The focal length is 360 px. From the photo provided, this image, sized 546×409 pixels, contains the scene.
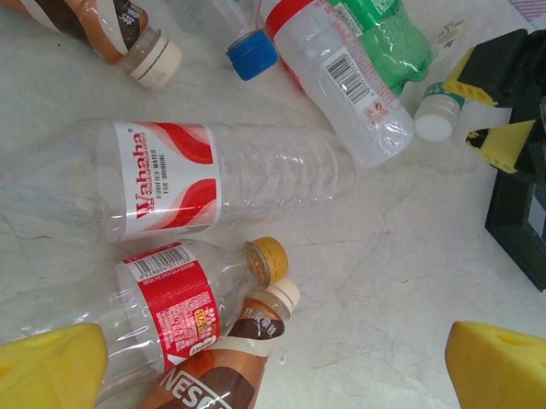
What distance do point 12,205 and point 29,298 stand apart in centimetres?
6.2

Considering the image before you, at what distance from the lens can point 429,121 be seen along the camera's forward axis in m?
0.358

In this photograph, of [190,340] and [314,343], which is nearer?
[190,340]

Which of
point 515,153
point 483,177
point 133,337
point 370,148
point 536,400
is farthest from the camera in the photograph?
point 483,177

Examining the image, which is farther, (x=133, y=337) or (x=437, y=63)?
(x=437, y=63)

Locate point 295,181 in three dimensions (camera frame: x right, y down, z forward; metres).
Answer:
(0.014, -0.014, 0.222)

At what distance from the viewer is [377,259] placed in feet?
1.118

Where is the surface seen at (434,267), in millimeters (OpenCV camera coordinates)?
(175, 69, 390)

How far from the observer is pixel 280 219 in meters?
0.283

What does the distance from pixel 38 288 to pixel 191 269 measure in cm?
8.5

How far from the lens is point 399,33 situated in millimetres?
307

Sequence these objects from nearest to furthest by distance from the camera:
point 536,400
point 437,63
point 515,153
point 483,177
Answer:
point 536,400 < point 515,153 < point 437,63 < point 483,177

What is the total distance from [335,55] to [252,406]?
0.239 m

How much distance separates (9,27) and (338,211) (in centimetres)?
25.7

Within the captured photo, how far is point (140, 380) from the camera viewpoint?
169 mm

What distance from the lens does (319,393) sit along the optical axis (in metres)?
0.287

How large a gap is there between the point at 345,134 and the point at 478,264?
28.0 centimetres

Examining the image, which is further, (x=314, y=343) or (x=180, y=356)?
(x=314, y=343)

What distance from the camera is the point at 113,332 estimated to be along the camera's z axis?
0.511 feet

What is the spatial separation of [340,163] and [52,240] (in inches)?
7.08

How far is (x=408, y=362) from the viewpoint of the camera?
35.1cm

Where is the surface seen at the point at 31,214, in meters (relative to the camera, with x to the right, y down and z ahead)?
(-0.103, 0.004, 0.152)

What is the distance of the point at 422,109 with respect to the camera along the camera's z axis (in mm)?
364
